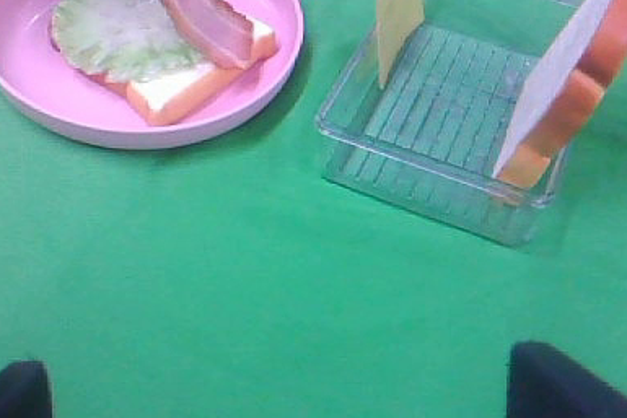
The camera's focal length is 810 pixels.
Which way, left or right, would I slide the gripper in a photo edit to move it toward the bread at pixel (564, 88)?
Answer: right
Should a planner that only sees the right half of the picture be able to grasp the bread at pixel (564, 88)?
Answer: yes
